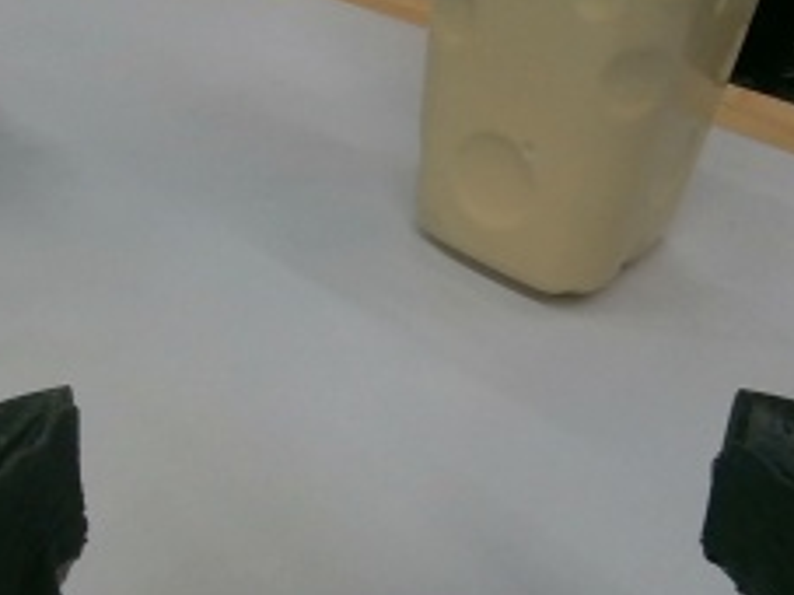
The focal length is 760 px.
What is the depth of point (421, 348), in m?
0.257
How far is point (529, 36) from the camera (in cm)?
21.6
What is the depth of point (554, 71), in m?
0.216
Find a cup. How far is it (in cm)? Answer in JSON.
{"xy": [578, 117], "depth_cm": 21.9}
